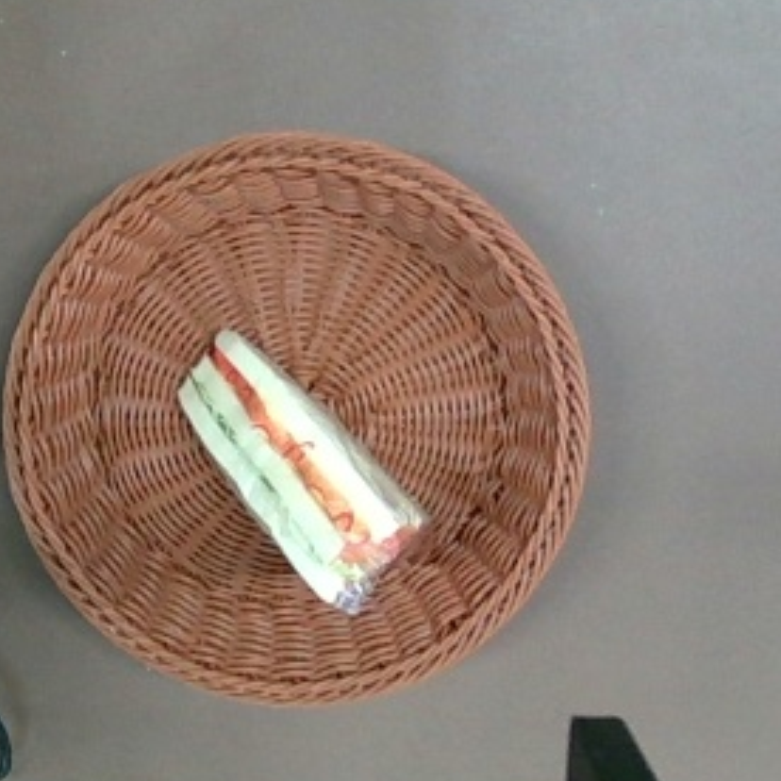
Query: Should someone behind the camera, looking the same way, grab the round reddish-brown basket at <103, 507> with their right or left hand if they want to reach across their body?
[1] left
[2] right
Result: [2]
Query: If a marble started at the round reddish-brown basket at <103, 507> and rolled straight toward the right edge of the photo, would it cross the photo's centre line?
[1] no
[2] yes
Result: [2]
